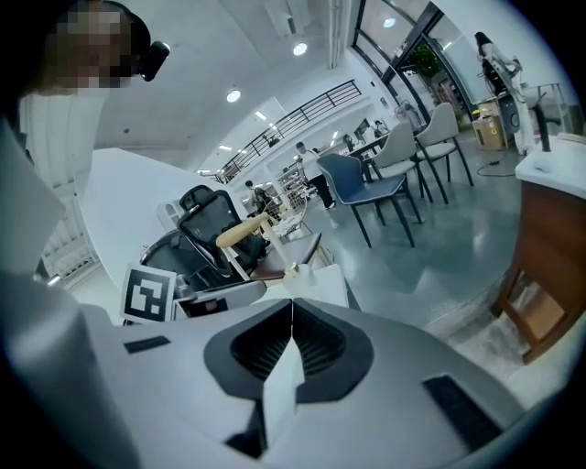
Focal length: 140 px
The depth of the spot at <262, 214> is 465 millimetres.
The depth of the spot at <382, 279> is 735 millimetres.
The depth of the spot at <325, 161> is 1007 millimetres.
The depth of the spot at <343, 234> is 1495 millimetres.
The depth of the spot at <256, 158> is 5215 millimetres.
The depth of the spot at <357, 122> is 5033 millimetres.
